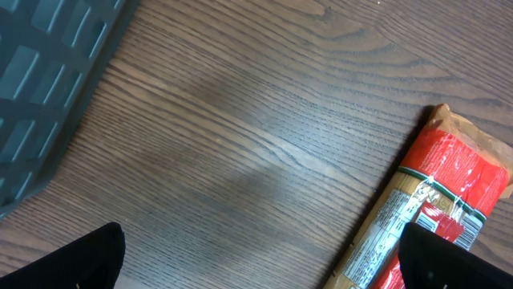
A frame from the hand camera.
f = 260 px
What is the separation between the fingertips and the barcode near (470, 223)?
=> That's about 8.2 in.
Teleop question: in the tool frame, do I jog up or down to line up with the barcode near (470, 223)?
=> It's down in the gripper's frame.
